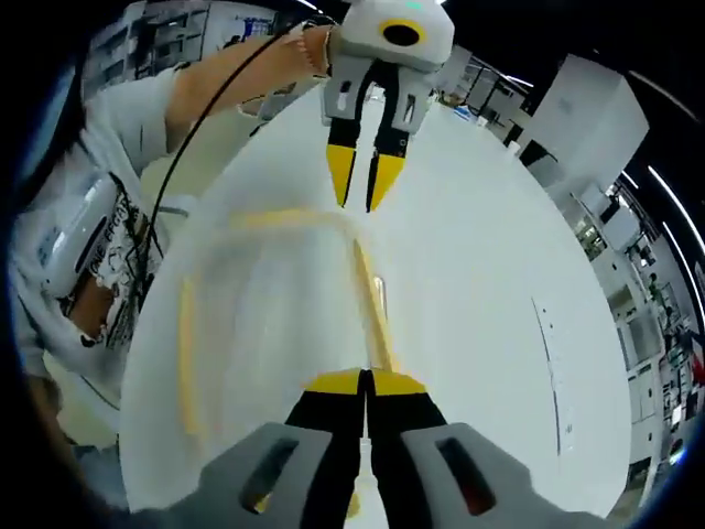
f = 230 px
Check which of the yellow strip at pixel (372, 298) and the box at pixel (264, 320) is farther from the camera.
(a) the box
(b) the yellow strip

b

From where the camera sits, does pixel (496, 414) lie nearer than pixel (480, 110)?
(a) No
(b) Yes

b

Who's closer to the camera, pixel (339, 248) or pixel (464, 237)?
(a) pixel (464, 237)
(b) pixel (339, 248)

b

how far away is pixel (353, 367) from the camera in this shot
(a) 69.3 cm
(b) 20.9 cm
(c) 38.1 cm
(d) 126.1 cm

b

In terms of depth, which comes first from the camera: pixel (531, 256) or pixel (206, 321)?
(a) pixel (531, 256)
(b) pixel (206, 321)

b

